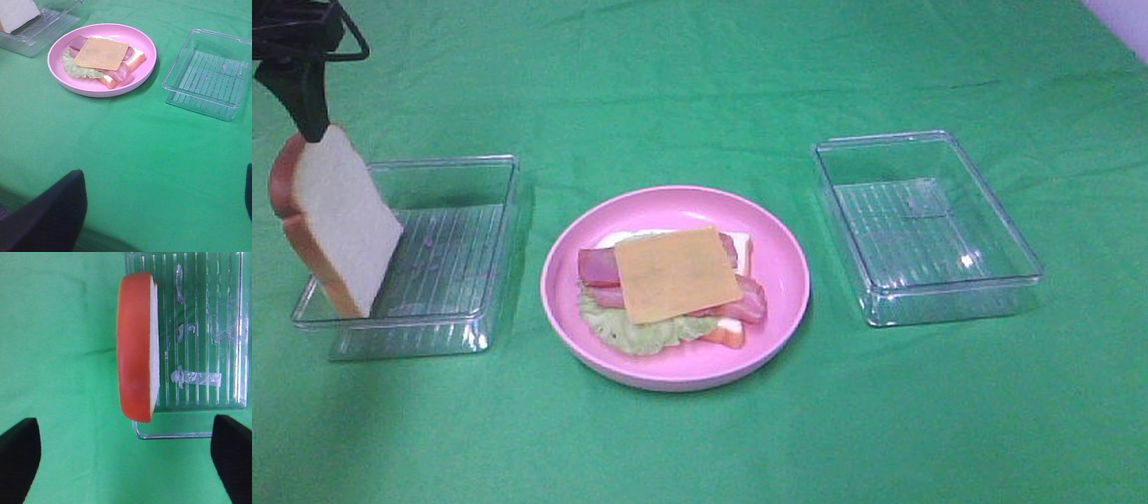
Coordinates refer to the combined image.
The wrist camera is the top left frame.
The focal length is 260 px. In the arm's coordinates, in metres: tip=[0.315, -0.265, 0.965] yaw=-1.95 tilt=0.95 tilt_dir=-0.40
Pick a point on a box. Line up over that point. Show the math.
Box: at (208, 73)
Going straight down, the gripper lands at: (152, 251)
Gap right in the picture ≈ 0.113 m
Gap up in the picture ≈ 0.322 m
Picture right, in the arm's axes = (cos(yaw), sin(yaw)) = (cos(-1.95), sin(-1.95)) = (-0.370, -0.929)
Picture up, in the arm's axes = (-sin(yaw), cos(yaw)) = (0.929, -0.370)
Move = gap right * picture right + gap up * picture up = 0.113 * (-0.370, -0.929) + 0.322 * (0.929, -0.370) = (0.257, -0.224) m
Target = tip + move = (0.315, -0.265) + (0.257, -0.224) = (0.572, -0.489) m
Distance to move = sqrt(0.257^2 + (-0.224)^2) = 0.341 m
Lined up to begin with (within 0.02 m)? 0.341 >= 0.02, so no
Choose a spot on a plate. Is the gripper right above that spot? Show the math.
Plate: at (56, 73)
Going straight down, the gripper lands at: (152, 251)
Gap right in the picture ≈ -0.175 m
Gap up in the picture ≈ 0.294 m
Picture right, in the arm's axes = (cos(yaw), sin(yaw)) = (cos(-1.95), sin(-1.95)) = (-0.370, -0.929)
Picture up, in the arm's axes = (-sin(yaw), cos(yaw)) = (0.929, -0.370)
Move = gap right * picture right + gap up * picture up = -0.175 * (-0.370, -0.929) + 0.294 * (0.929, -0.370) = (0.338, 0.054) m
Target = tip + move = (0.315, -0.265) + (0.338, 0.054) = (0.653, -0.211) m
Distance to move = sqrt(0.338^2 + 0.054^2) = 0.342 m
Lined up (within 0.02 m)? 0.342 >= 0.02, so no
